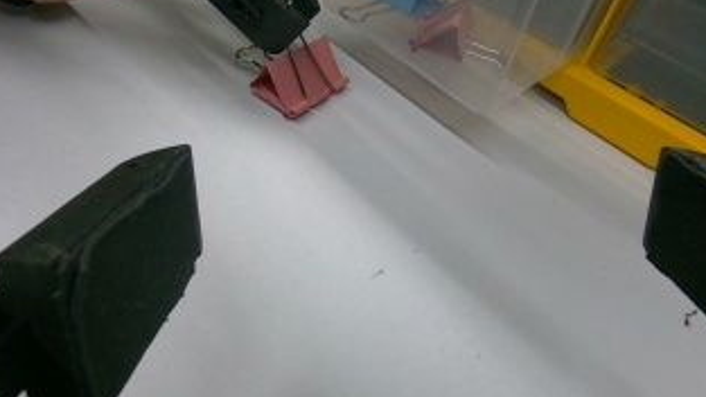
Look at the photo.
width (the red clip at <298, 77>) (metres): 0.027
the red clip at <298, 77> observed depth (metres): 0.228
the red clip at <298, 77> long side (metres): 0.039
